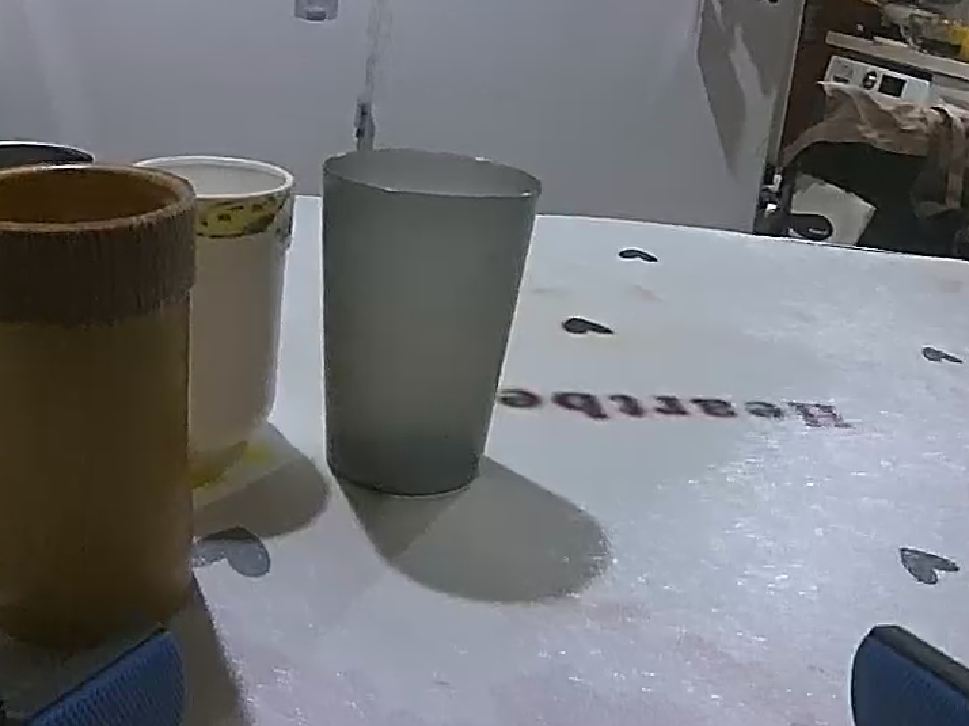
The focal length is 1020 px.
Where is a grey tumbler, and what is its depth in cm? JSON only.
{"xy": [426, 318], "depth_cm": 33.9}
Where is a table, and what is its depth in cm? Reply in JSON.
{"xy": [657, 630], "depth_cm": 30.9}
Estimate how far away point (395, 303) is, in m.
0.335
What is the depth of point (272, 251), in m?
0.347
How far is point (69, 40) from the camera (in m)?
1.189
